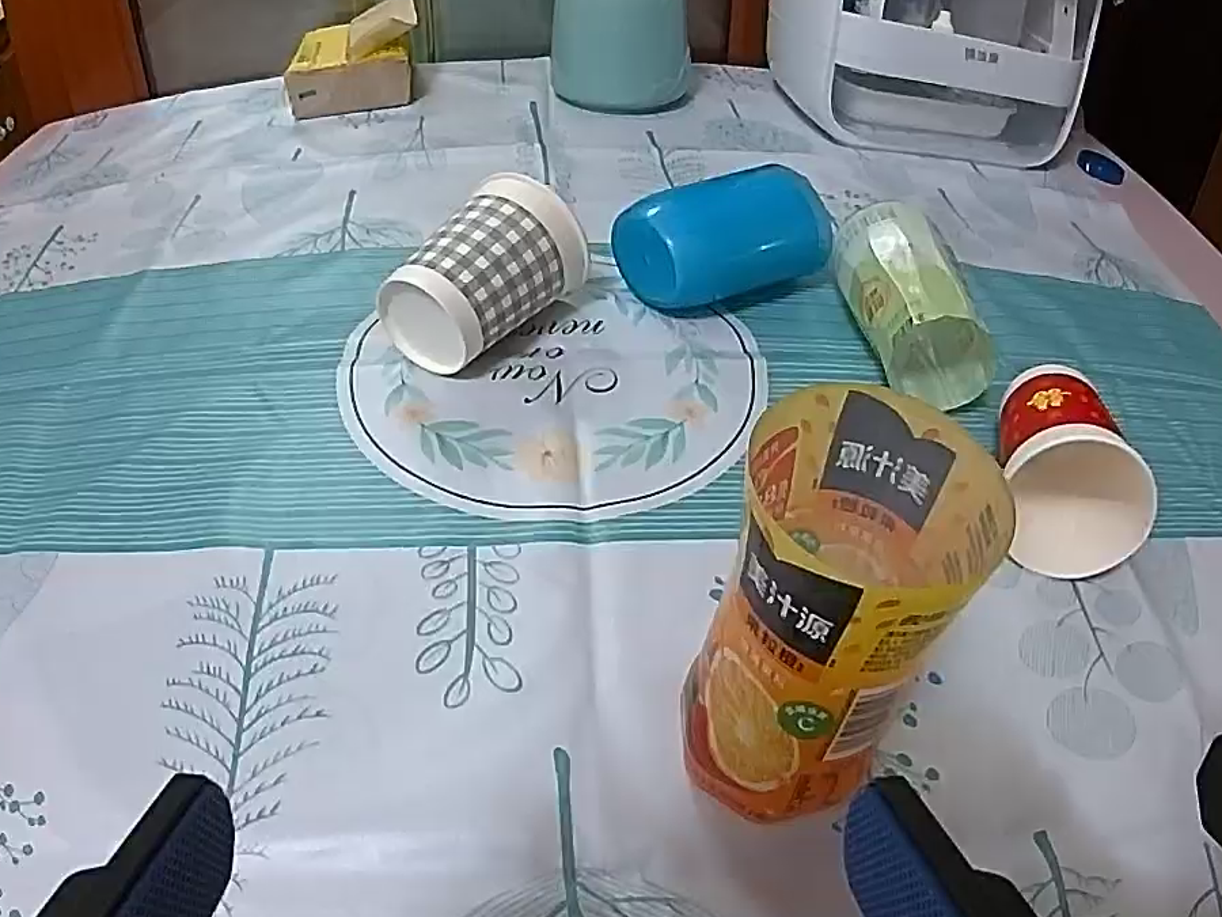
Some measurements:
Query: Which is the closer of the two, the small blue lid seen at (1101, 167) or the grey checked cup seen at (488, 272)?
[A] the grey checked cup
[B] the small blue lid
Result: [A]
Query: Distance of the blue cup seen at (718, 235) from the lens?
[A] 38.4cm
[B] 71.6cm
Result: [A]
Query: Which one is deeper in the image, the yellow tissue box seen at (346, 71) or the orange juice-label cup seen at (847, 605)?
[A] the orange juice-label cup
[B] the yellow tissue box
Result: [B]
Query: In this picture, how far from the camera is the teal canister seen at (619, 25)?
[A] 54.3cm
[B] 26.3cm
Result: [A]
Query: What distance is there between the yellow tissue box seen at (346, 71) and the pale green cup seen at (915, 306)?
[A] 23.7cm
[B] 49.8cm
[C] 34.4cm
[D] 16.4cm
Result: [B]
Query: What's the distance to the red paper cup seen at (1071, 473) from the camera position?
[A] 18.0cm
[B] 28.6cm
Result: [B]
